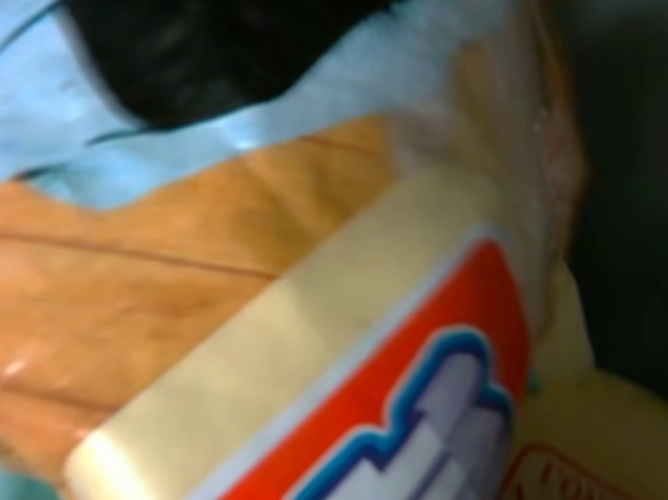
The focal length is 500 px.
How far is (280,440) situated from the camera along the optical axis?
2.17 inches

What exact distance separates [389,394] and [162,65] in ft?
0.154

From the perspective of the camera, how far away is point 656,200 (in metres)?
0.118

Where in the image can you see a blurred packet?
(258, 304)

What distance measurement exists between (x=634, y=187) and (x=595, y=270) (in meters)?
0.023

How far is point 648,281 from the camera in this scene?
123mm

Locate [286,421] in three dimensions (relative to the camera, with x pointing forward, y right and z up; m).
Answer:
(0.056, -0.005, -0.019)

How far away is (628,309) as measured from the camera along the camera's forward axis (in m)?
0.125

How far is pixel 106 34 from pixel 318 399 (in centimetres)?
4.9

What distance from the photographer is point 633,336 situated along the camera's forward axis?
127 mm

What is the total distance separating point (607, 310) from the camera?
0.126 metres

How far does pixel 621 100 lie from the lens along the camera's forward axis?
0.114m

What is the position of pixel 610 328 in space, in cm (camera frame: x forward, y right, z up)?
(12.7, 7.3, -2.1)

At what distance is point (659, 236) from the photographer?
0.120m
